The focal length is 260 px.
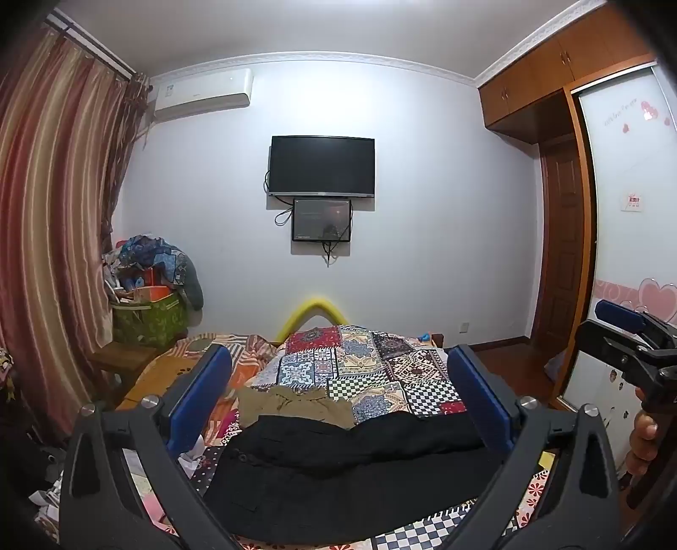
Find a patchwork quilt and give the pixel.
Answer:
[372,368]

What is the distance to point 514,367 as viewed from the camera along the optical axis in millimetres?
1673

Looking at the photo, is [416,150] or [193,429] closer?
[193,429]

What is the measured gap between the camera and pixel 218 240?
1.703m

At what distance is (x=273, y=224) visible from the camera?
173.6 cm

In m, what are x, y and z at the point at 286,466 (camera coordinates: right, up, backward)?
(-0.103, -0.374, -0.395)

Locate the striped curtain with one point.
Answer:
[51, 237]

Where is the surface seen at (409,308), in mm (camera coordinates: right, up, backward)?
(534, -267, -1930)

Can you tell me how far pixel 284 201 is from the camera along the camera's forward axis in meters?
1.720

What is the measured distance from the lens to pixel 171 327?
144.7 centimetres

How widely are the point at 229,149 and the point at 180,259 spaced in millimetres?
859

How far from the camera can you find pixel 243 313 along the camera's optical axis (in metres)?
1.795

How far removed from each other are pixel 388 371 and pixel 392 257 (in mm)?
1133

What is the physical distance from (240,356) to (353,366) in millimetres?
569

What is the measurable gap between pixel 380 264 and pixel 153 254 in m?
1.598

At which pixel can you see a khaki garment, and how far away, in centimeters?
[296,406], 63.8 centimeters

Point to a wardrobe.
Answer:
(618, 212)

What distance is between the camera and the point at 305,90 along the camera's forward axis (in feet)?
5.238

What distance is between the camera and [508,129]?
1664 mm

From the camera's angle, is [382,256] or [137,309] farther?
[382,256]

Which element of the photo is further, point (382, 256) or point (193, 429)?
point (382, 256)
